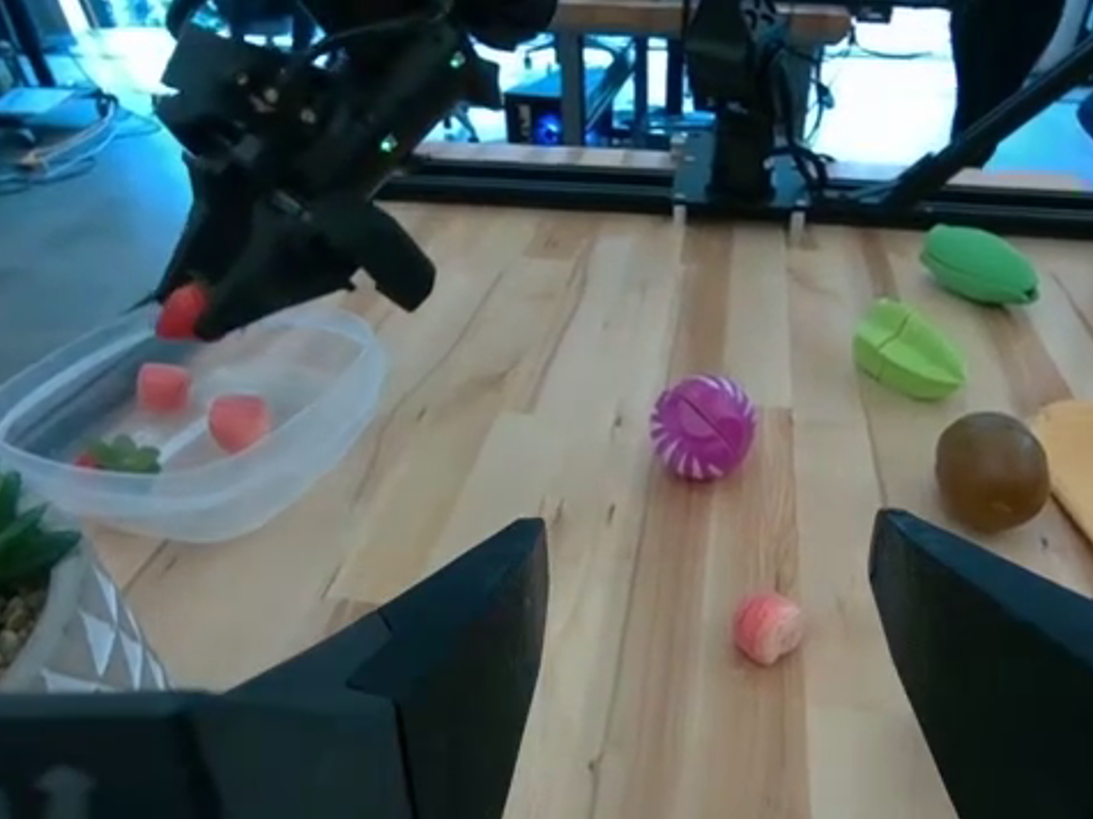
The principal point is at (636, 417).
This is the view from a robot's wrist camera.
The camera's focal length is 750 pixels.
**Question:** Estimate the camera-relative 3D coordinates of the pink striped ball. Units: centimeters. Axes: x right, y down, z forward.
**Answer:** (3.4, 0.2, 38.0)

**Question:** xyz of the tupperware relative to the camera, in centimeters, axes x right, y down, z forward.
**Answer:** (-21.8, -3.8, 48.7)

